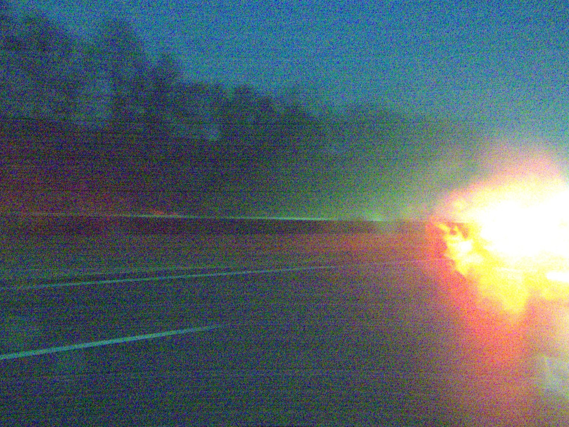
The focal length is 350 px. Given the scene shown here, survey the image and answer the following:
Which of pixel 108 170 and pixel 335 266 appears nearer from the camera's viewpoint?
pixel 335 266

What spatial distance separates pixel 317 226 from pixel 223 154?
116 ft

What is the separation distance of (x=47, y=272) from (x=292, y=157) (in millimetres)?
44132

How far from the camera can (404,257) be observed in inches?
491

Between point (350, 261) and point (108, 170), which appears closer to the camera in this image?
point (350, 261)

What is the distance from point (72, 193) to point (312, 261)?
2760cm

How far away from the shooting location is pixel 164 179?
117ft

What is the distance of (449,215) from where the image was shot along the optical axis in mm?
17429

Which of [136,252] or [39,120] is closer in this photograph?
[136,252]

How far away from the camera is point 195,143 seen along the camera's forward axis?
52.0m

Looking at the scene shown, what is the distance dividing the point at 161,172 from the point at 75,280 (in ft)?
101

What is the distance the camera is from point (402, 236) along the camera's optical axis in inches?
557

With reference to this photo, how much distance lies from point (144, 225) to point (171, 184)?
2738cm

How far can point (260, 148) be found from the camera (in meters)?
54.6

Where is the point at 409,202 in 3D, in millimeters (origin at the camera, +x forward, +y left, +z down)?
(55202, -19623, -1616)

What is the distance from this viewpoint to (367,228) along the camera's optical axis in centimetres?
1367

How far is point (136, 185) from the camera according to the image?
114 ft

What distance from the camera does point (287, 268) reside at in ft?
32.0

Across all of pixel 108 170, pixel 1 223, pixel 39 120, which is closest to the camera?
pixel 1 223

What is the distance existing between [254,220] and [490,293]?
7.34m

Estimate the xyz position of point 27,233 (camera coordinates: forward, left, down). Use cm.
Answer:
(804, 597, 44)

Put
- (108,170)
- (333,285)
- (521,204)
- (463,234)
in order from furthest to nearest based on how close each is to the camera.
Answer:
(108,170)
(463,234)
(333,285)
(521,204)

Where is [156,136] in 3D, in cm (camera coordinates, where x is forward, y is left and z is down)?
(4489, 1650, -953)
